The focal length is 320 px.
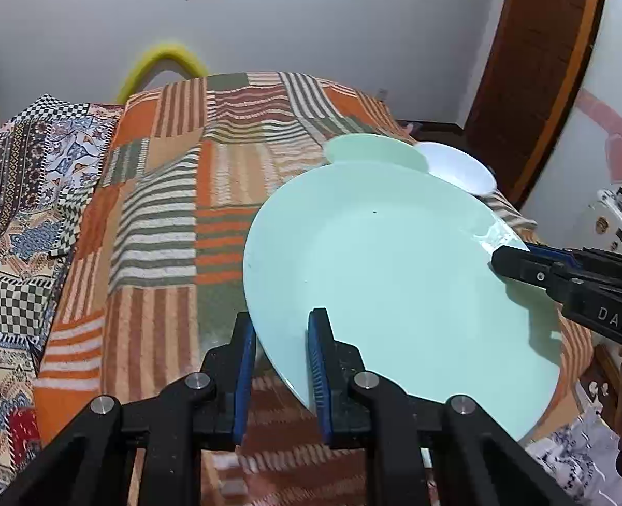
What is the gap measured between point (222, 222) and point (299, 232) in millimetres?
235

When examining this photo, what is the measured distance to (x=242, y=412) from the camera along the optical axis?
0.238 ft

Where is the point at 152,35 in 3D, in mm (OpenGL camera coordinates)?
(-698, 976, -1051)

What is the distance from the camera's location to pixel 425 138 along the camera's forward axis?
2.090m

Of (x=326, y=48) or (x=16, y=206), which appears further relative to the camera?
(x=326, y=48)

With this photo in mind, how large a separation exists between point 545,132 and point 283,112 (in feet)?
3.998

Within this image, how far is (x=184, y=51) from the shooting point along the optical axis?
1178 mm

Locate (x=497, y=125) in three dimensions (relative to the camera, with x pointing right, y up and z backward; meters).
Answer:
(1.357, 0.886, -1.867)

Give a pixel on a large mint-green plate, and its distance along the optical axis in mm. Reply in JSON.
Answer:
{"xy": [392, 266], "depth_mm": 171}

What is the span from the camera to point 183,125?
0.616 m

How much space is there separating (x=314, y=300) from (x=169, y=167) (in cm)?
39.6

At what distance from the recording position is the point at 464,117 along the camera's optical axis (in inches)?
85.27

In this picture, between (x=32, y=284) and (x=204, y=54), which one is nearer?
(x=32, y=284)

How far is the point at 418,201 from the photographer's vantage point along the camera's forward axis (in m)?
0.202

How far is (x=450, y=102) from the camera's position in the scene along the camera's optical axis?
2.088m

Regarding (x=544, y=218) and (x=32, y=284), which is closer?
(x=32, y=284)

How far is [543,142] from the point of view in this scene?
109.6 cm

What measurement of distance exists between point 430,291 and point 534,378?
0.079m
